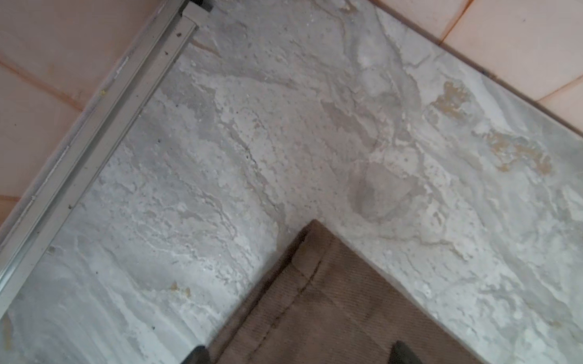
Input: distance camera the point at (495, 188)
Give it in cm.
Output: The camera is 14.1 cm from the point at (495, 188).
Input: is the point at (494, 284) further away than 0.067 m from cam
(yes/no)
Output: yes
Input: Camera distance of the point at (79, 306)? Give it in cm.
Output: Maybe 13.4 cm.
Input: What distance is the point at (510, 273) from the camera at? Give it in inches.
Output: Estimated at 5.3 in.
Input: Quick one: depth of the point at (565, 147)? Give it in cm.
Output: 14.5 cm.
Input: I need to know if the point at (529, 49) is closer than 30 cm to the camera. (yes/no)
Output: yes
